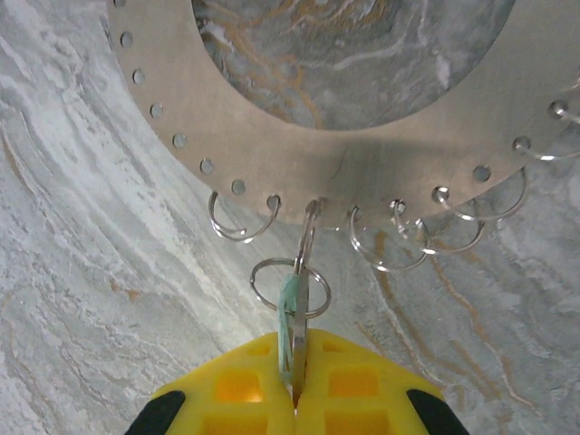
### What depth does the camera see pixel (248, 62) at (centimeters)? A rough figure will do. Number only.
11

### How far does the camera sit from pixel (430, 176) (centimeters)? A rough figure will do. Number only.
10

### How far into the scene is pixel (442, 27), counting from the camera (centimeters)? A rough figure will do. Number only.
9

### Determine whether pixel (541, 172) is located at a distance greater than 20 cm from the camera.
no

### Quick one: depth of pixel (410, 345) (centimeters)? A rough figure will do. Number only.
11

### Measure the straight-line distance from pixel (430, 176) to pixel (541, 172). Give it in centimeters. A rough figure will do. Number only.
3

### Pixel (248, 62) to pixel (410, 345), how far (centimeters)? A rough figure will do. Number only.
10

